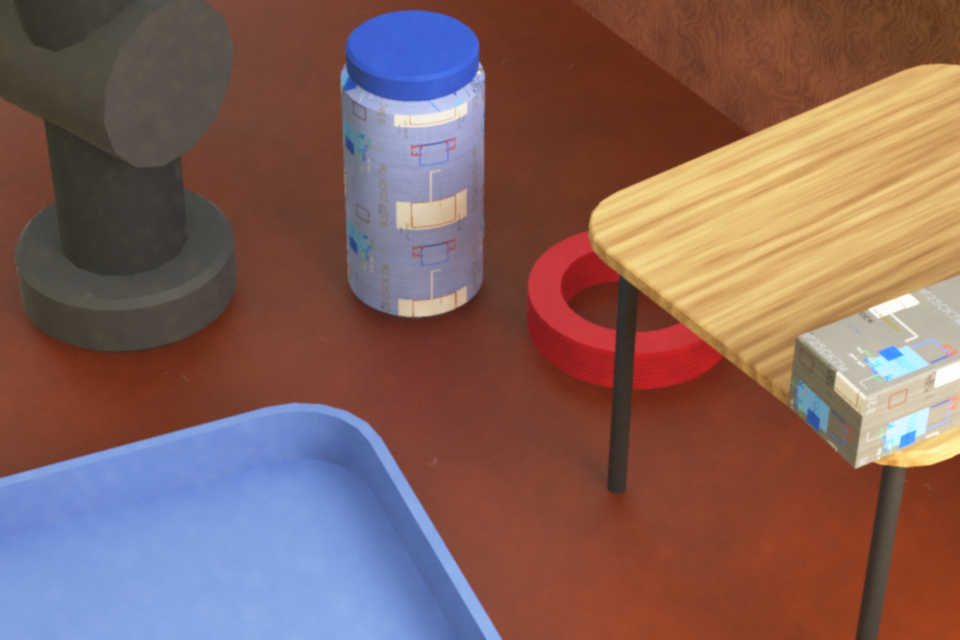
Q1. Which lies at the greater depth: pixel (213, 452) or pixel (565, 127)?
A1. pixel (565, 127)

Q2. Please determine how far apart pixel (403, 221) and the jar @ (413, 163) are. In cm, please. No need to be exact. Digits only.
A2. 4

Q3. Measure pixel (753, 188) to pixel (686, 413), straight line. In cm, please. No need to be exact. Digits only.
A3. 17

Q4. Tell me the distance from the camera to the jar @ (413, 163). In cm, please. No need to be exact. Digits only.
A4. 112

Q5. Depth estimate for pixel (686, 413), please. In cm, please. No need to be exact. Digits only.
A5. 113

